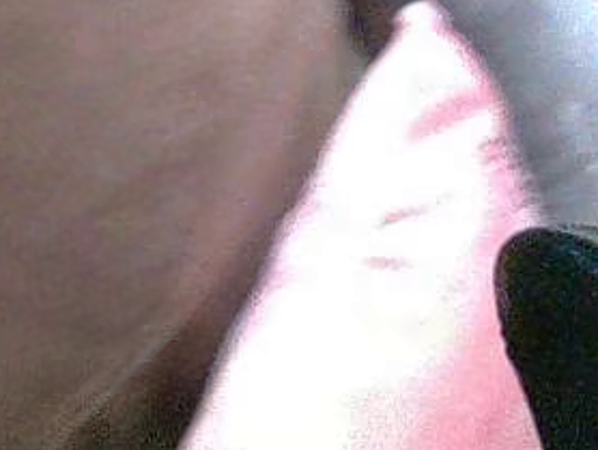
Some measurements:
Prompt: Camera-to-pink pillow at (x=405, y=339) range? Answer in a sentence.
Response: That's 35.6 centimetres.

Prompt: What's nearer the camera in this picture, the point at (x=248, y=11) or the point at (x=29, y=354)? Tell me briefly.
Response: The point at (x=29, y=354), I think.

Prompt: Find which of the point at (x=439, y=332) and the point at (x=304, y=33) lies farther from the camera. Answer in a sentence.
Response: The point at (x=304, y=33) is the farther one.

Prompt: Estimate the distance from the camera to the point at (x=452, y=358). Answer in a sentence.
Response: I'd say 36.4 centimetres.

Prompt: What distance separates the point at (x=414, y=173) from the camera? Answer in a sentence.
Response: I'd say 39.2 centimetres.

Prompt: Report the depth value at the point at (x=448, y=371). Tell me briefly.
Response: Approximately 36.3 centimetres.

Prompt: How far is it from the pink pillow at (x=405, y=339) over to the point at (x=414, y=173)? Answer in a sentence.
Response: It comes to 7.6 centimetres.

